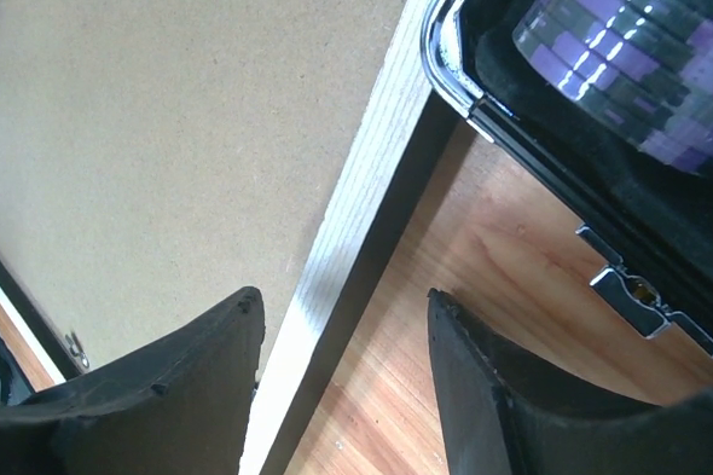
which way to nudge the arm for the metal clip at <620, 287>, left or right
Right.

